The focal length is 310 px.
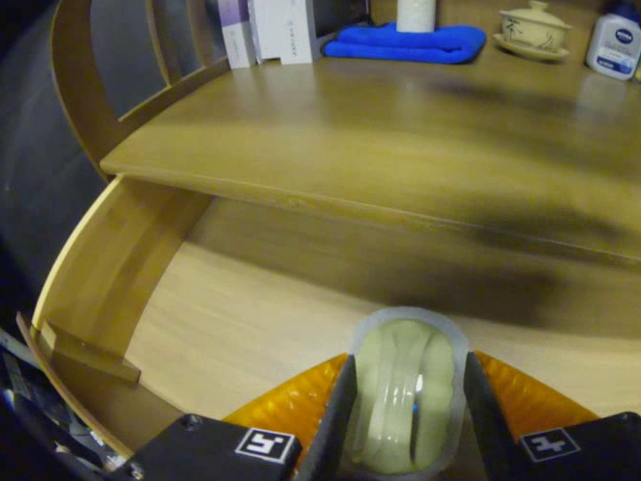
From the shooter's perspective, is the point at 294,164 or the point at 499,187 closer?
the point at 499,187

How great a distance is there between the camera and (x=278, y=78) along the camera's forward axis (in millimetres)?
230

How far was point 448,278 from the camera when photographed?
0.207 m

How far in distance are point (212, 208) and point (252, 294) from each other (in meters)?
0.124

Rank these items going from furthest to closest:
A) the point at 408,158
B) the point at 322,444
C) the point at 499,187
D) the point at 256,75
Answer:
the point at 256,75 → the point at 408,158 → the point at 499,187 → the point at 322,444

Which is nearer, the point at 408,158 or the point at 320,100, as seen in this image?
the point at 408,158

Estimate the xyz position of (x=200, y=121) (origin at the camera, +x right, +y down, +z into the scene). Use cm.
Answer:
(-9.4, -9.4, 19.7)

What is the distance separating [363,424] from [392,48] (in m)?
0.304

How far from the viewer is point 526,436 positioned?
5.2cm

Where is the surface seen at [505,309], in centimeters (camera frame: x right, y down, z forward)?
(12.3, 5.6, 18.0)

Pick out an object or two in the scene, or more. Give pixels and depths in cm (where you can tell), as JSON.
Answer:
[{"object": "saucer", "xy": [533, 52], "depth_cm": 19.9}, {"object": "drawer", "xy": [195, 317], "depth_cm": 23.2}, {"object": "clear sealed wrapper", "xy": [408, 395]}, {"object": "folded blue towel", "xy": [408, 43], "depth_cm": 21.2}, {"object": "countertop", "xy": [387, 145], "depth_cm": 13.1}]

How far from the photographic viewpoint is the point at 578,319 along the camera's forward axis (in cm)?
15.6

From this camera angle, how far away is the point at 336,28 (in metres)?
0.254

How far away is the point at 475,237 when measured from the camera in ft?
0.312

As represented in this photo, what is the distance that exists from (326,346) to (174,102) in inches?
11.00

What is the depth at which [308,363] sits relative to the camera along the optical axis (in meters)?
0.192

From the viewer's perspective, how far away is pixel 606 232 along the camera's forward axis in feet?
0.252

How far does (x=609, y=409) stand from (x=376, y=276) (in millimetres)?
211
